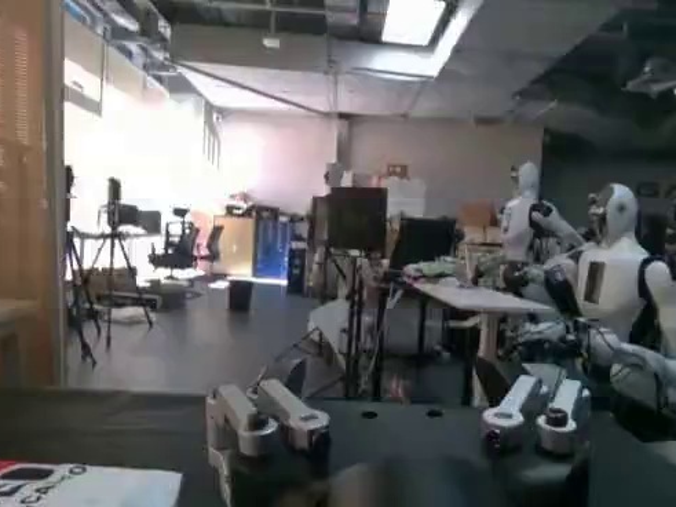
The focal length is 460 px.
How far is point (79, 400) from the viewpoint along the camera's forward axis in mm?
606

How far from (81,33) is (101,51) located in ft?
0.977

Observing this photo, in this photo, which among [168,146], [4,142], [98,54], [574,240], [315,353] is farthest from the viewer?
[168,146]

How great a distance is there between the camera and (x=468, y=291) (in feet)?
6.535

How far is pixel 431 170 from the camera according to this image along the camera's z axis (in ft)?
23.682

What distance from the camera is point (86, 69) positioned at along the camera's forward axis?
5624 millimetres

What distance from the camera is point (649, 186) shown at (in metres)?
7.116

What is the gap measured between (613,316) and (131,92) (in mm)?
6517

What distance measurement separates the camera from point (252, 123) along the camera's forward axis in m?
7.121

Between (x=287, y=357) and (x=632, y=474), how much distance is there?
3.207m

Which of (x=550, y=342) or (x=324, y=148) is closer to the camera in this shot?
(x=550, y=342)

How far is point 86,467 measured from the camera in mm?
438

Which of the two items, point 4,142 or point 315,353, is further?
point 315,353

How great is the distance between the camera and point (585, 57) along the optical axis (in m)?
5.746

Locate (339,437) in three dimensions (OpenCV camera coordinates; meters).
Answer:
(0.002, 0.214, 0.527)

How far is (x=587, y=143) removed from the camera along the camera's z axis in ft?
23.267

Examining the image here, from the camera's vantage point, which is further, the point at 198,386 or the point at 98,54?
the point at 98,54

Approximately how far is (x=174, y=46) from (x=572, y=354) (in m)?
6.231

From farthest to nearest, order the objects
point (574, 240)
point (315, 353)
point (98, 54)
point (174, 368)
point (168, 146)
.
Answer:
point (168, 146), point (98, 54), point (315, 353), point (174, 368), point (574, 240)

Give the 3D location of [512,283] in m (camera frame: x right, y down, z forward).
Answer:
(1.012, 0.171, 2.558)

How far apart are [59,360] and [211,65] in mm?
5782

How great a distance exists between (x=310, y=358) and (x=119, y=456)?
3.133 m

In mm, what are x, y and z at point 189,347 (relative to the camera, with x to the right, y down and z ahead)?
(-1170, 747, 3682)
